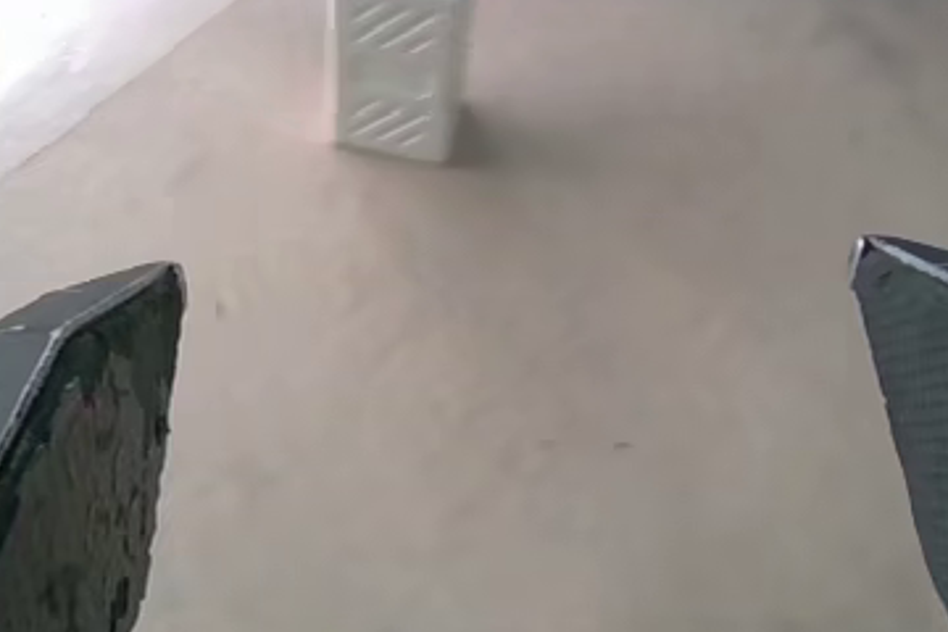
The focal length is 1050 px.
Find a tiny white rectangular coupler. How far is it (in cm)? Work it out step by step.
Position in the image: (401, 38)
Edge pixels: (329, 29), (468, 42)
Apparent size = √((468 − 329)² + (42 − 29)²) = 140 px
Actual size ≈ 2.1 cm
Depth = focal length × actual size / apparent size = 1050 × 2.1 / 140 = 15.8 cm
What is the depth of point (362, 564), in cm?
12.5
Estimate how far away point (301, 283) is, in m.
0.153
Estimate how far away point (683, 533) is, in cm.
12.8
